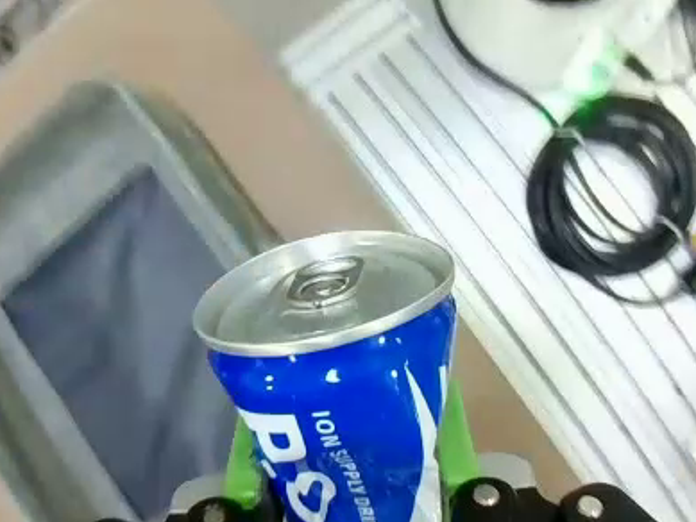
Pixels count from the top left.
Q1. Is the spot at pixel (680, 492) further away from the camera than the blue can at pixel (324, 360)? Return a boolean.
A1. true

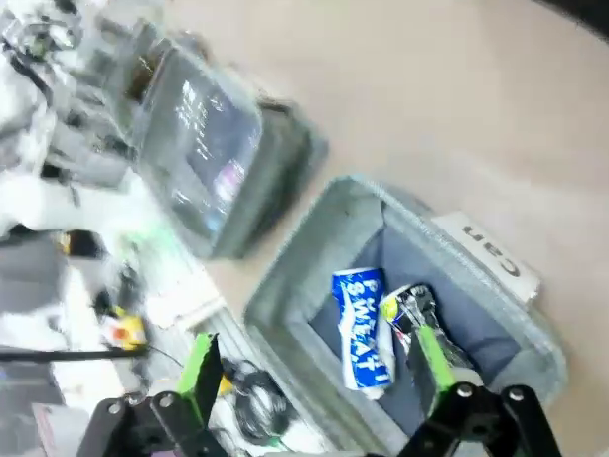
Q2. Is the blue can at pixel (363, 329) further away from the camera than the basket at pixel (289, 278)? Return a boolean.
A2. false

